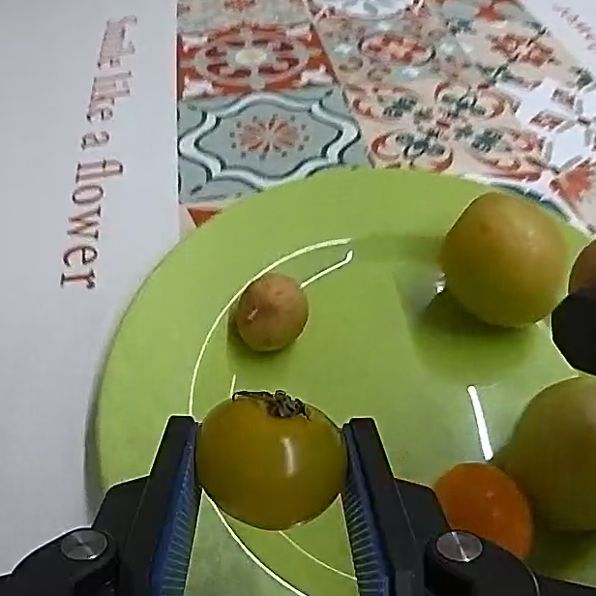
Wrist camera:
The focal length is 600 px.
To bring the lime-green plate at [181, 343] to the green tomato at [273, 466], should the robot move it toward the left or the right side of the image?
right
Answer right or left: where is the small orange at [483, 505] relative to the green tomato at [273, 466] in the photo?
right
Starting from the small brown fruit at [270, 312], which way in the image do you go to reach the small orange at [483, 505]: up or down?
down
Imagine someone sliding the small orange at [483, 505] over to the small brown fruit at [270, 312]. Right or left, in the image?
left
The small orange at [483, 505] stays put while the green tomato at [273, 466] is moved to it. Is that move closer to the camera or farther from the camera?
farther
Considering the gripper fingers open to 7 cm, is the small brown fruit at [270, 312] too wide to fit between them? Reply YES or NO.
NO
vertically in the picture, does the green tomato at [273, 466] go down or up to reach the small brown fruit at [270, 312]?
up
